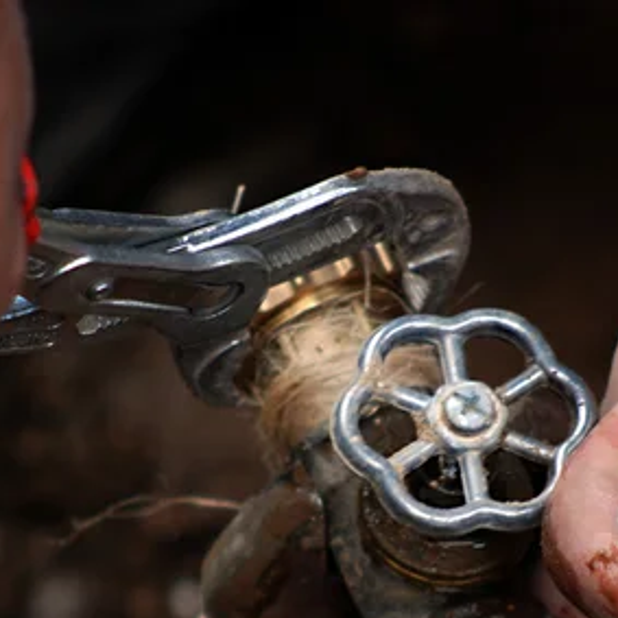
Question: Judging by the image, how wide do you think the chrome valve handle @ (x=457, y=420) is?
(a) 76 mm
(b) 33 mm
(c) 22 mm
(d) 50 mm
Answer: d

